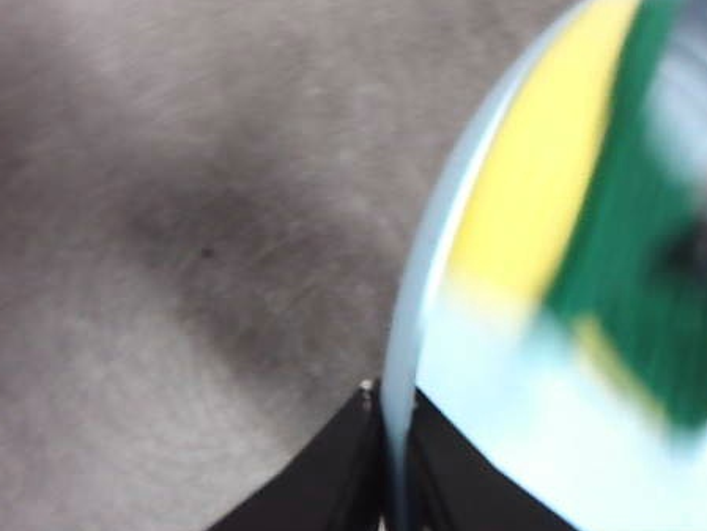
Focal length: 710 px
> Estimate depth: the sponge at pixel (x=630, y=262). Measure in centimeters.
17.9 cm
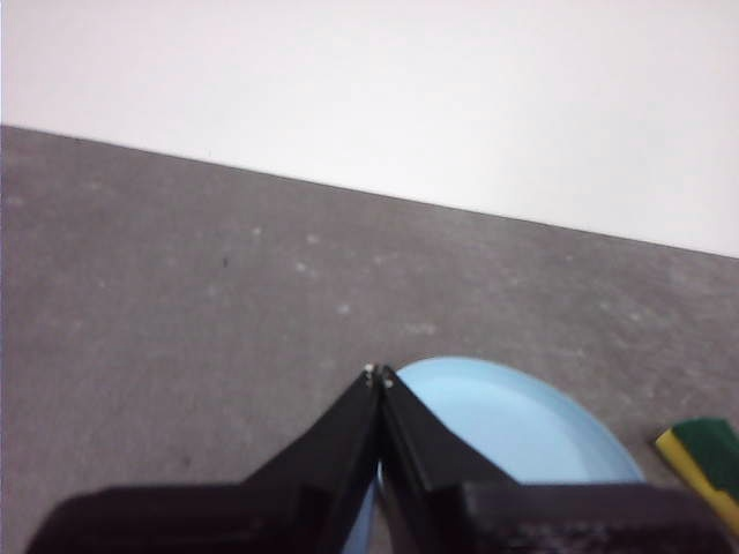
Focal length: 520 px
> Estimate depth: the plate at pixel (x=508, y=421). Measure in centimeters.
42.5 cm
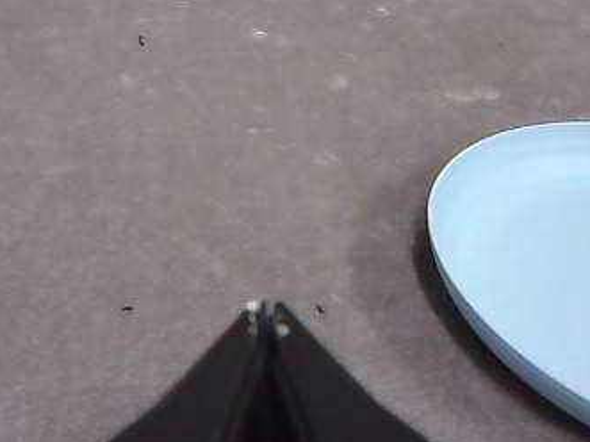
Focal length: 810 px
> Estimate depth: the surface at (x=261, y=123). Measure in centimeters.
43.0 cm
